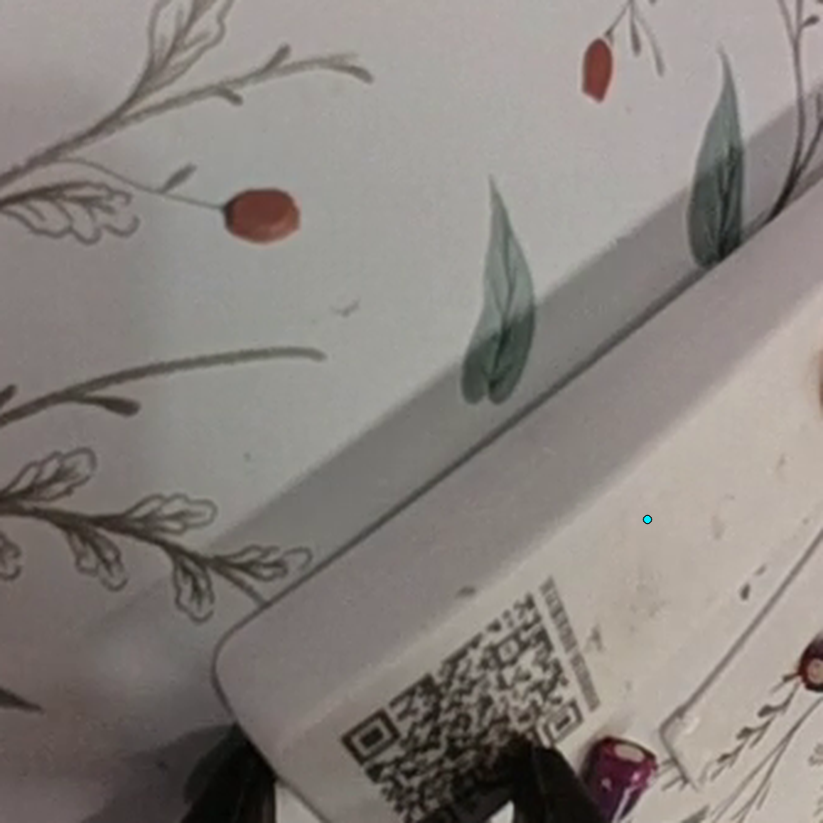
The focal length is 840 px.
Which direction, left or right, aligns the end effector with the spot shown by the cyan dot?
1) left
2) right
2) right
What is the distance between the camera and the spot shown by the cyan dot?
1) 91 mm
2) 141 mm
1) 91 mm
